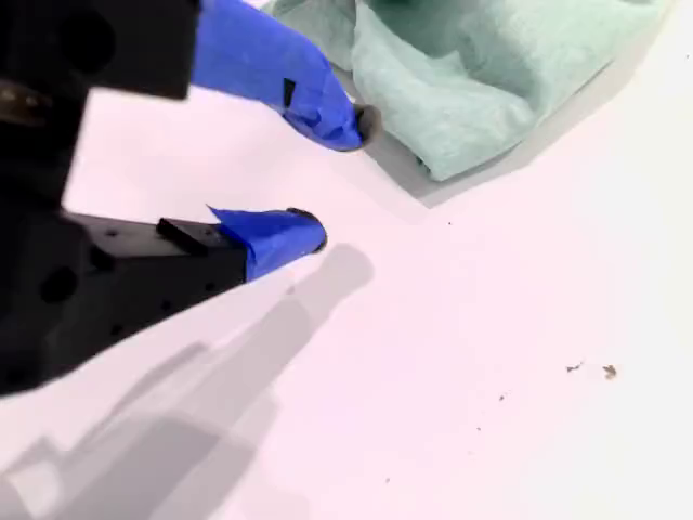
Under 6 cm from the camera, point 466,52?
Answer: No
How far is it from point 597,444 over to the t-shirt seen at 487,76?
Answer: The real-world distance between point 597,444 and the t-shirt seen at 487,76 is approximately 9.6 cm.
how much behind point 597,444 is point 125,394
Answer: Point 125,394 sits deeper in the scene than point 597,444, by 4.2 cm.
